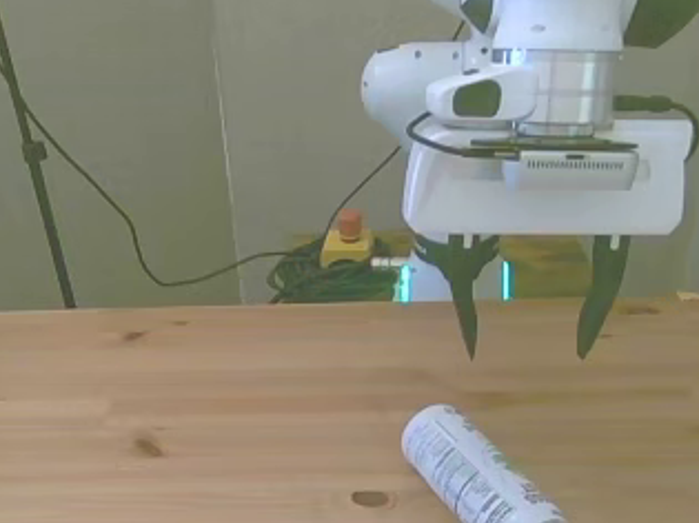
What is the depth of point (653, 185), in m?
0.618
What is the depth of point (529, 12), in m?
0.564
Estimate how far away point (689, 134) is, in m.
0.620
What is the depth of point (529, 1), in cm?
56.1
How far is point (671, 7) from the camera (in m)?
0.630
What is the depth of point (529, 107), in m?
0.575
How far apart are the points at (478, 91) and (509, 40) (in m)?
0.040
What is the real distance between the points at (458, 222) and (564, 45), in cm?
13.6
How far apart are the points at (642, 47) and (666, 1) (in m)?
0.045
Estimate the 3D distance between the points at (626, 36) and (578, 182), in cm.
13.3
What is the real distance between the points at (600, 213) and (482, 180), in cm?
9.0
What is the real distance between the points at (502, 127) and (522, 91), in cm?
2.6
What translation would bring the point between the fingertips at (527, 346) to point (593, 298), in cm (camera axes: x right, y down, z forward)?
4.5, -3.6, -2.5
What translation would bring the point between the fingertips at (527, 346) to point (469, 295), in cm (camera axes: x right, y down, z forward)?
-5.0, -3.8, -2.7
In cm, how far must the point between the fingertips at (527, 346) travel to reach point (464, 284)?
7.7
